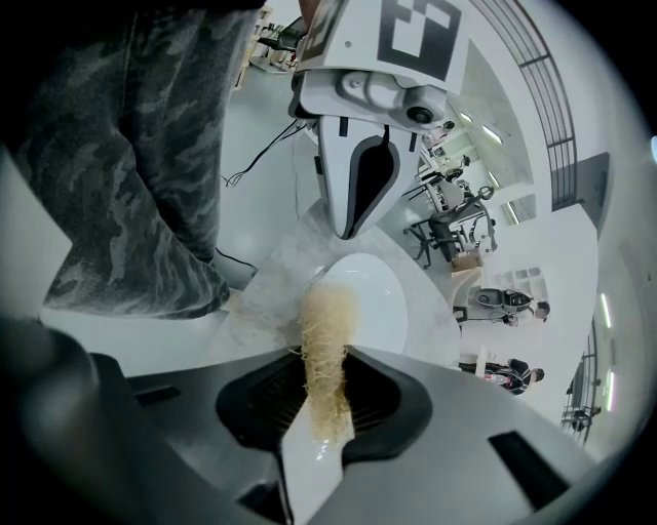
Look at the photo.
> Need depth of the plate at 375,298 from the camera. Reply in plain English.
The camera is separated from the plate at 375,298 by 0.189 meters.
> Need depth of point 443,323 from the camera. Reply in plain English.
The camera is separated from point 443,323 by 0.331 meters.
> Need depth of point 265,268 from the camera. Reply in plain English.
The camera is separated from point 265,268 by 0.127 meters.
